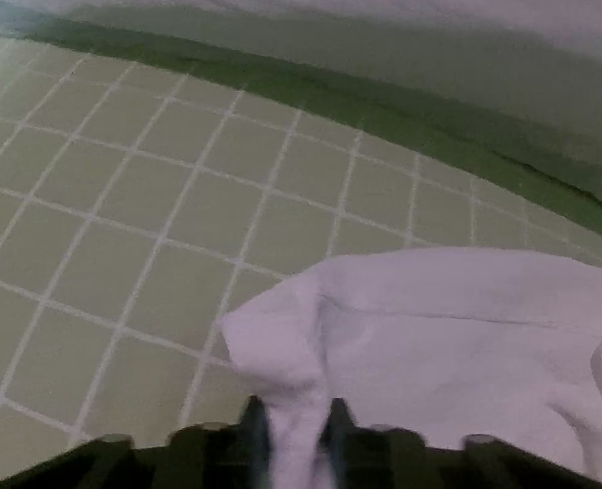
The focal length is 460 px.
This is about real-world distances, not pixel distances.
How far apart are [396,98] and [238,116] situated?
9.2 cm

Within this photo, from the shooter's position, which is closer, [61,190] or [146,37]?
[61,190]

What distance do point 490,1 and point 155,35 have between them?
7.58 inches

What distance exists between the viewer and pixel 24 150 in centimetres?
21.9

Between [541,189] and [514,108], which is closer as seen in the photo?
[514,108]

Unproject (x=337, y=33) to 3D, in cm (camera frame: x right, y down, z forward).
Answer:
(1.9, -11.4, 23.0)

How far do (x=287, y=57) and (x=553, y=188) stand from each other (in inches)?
7.84

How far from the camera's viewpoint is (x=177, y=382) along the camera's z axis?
0.173m

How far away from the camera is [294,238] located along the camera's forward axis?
222 millimetres

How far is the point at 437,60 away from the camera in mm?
227

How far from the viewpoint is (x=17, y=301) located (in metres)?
0.175

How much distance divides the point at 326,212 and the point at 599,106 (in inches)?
6.64

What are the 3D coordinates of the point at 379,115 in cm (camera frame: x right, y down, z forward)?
(4.9, -8.2, 28.3)

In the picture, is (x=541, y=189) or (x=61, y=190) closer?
(x=61, y=190)

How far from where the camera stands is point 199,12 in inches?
9.32

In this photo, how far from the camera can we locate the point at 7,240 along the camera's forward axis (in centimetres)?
18.9

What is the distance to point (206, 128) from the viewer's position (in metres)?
0.251

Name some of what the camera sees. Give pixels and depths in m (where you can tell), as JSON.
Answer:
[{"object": "white garment", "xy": [470, 344]}, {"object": "green grid mat", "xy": [66, 234], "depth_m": 0.198}]
